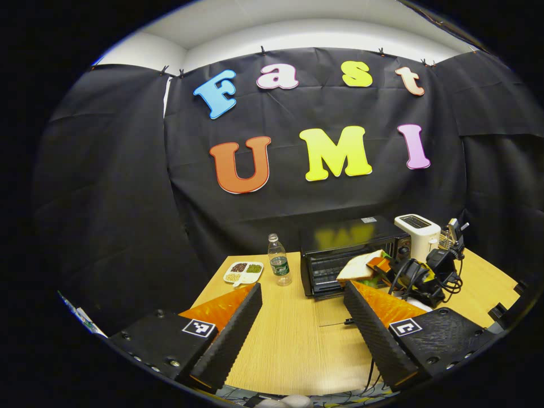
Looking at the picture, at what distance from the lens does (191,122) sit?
0.792 meters

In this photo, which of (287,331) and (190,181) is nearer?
(287,331)

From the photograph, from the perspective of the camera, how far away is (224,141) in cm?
81.3

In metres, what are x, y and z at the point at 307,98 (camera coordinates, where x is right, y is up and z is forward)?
(0.149, 0.593, 0.737)

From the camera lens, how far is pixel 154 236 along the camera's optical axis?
70.7 centimetres

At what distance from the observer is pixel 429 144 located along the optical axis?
0.657 m

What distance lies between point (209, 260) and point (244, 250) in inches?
9.01

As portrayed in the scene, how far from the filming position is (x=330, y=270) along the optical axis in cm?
53.9

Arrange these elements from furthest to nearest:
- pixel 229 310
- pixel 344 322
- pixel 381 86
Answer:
pixel 381 86 → pixel 344 322 → pixel 229 310

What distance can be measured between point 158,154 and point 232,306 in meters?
0.925

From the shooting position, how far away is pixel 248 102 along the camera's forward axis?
763 mm

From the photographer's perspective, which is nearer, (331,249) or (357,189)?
(331,249)

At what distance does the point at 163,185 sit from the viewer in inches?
30.57

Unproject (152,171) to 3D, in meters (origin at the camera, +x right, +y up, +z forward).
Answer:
(-0.588, 0.176, 0.723)

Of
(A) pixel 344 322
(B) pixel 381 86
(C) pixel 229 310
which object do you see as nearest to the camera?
(C) pixel 229 310

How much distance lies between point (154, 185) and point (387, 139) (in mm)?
1179

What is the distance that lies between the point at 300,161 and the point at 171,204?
675 mm

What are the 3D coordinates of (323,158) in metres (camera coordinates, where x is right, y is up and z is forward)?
(0.235, 0.241, 0.793)

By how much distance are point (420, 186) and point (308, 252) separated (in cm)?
79.5

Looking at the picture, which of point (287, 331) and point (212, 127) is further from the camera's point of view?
point (212, 127)

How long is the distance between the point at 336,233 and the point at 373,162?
520 mm

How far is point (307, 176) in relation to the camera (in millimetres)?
814

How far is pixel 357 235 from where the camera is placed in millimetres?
467
